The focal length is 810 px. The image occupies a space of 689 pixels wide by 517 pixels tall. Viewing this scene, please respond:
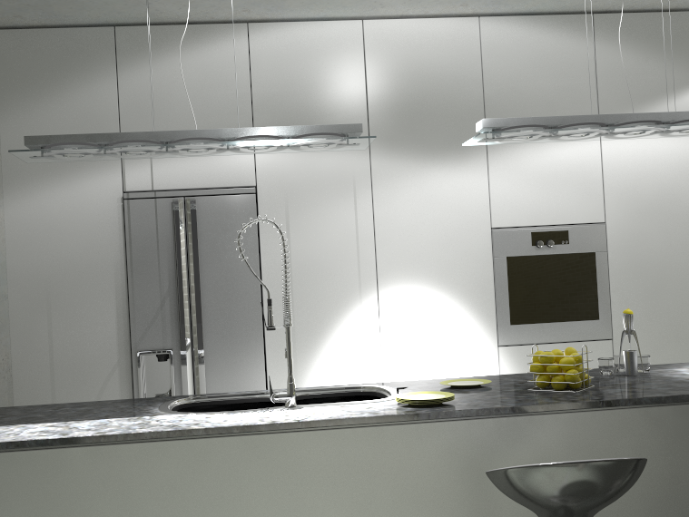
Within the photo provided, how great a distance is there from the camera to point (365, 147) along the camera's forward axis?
3586 millimetres

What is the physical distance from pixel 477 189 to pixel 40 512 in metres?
3.10

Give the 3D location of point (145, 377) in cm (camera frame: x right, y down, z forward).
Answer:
(-115, 69, 459)

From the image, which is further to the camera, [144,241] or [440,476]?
[144,241]

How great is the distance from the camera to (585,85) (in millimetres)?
4919

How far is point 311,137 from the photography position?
3.49 meters

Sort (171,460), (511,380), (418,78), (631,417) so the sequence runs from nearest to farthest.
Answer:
(171,460) < (631,417) < (511,380) < (418,78)

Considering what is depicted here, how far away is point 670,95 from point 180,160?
2.97 metres

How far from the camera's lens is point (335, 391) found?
11.6 ft

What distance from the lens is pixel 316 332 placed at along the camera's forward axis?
4649 mm

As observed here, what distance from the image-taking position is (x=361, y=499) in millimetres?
2747

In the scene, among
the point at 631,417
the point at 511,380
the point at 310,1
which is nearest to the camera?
the point at 631,417

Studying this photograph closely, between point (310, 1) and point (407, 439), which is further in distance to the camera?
point (310, 1)

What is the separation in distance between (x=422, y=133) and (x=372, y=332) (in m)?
1.20

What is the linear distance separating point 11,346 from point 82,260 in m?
0.62

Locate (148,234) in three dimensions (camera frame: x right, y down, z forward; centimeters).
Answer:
(-111, -14, 451)

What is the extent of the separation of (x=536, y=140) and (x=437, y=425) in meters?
1.52

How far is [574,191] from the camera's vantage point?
489 centimetres

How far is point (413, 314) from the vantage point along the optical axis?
4.73 meters

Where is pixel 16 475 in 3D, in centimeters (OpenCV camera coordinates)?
(-108, 72, 260)

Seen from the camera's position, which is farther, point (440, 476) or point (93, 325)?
point (93, 325)

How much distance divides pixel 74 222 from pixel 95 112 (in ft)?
2.09

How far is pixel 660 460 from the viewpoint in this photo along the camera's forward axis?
2890mm
